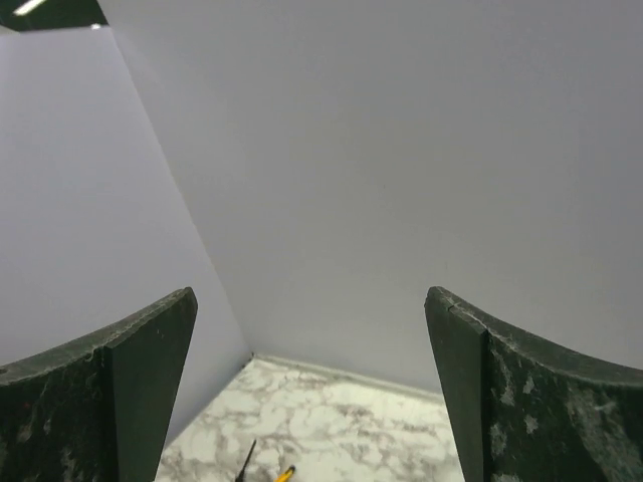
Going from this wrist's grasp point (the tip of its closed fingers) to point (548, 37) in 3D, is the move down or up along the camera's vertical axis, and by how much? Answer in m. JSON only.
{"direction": "up", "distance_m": 0.286}

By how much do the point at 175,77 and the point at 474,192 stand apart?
2.243ft

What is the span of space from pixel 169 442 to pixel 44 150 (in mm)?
734

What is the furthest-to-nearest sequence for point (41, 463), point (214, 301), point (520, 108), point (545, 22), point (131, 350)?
point (214, 301)
point (520, 108)
point (545, 22)
point (131, 350)
point (41, 463)

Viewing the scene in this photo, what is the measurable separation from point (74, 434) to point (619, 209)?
2.210 feet

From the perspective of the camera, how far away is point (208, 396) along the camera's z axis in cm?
110.7

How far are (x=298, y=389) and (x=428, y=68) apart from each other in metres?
0.801

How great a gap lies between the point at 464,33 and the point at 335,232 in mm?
439

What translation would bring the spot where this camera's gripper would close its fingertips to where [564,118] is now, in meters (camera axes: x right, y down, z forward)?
(0.335, -0.191, 0.386)

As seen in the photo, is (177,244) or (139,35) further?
(177,244)

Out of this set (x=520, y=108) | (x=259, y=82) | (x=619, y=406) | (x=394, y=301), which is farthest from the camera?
(x=394, y=301)

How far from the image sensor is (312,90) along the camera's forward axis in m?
0.712

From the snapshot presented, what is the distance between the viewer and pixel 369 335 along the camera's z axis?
935 mm

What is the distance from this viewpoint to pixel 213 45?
77.8cm

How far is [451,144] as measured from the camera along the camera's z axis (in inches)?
24.82

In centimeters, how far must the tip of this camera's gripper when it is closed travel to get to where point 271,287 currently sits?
90.9

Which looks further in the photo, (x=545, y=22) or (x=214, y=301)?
(x=214, y=301)

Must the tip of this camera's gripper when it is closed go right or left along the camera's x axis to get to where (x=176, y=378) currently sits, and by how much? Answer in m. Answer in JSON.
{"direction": "left", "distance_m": 0.043}

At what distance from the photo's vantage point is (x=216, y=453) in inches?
35.21

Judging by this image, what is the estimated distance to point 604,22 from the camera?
0.468m

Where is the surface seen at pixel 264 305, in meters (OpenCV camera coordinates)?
(-0.166, 0.172, 1.094)

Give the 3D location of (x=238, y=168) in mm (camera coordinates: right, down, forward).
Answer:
(-197, -173, 901)

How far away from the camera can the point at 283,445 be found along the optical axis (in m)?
0.870

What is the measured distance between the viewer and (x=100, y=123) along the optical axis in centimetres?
86.8

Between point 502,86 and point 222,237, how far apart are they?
29.55 inches

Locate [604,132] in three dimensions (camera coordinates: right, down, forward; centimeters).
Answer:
(37.3, -14.9, 51.9)

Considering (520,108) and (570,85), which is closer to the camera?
(570,85)
